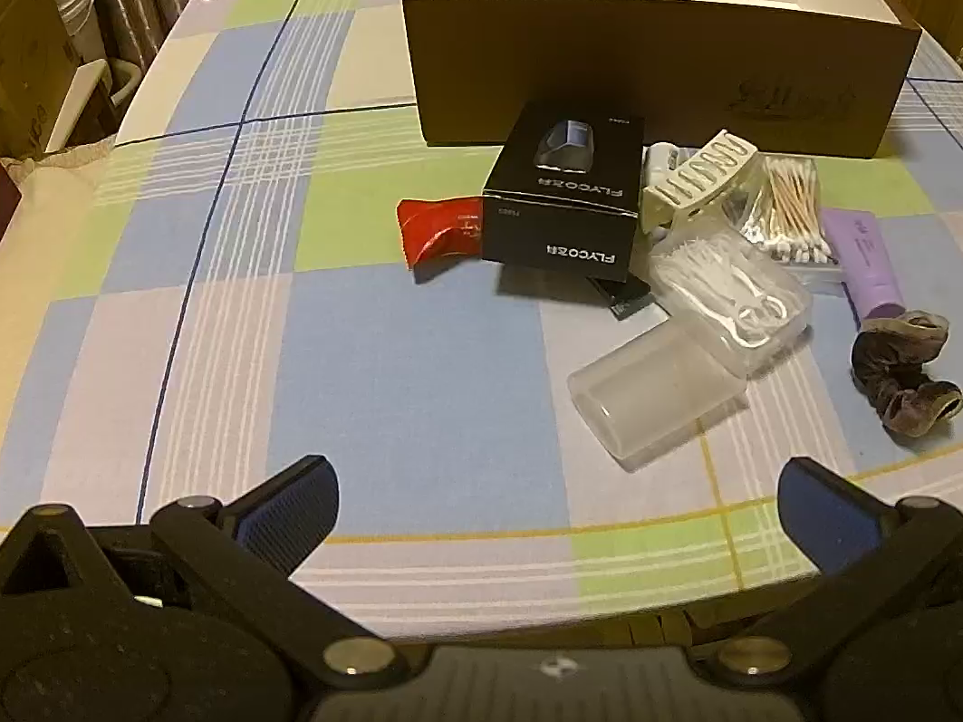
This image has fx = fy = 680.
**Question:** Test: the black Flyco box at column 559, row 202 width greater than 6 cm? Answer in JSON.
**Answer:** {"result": true}

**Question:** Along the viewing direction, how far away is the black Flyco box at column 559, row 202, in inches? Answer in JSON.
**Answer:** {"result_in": 13.2}

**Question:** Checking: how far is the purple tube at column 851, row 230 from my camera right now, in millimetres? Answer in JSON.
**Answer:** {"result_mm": 396}

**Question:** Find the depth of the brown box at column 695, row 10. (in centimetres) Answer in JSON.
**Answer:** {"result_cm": 38.1}

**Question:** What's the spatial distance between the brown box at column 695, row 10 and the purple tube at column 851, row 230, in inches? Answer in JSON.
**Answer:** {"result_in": 6.6}

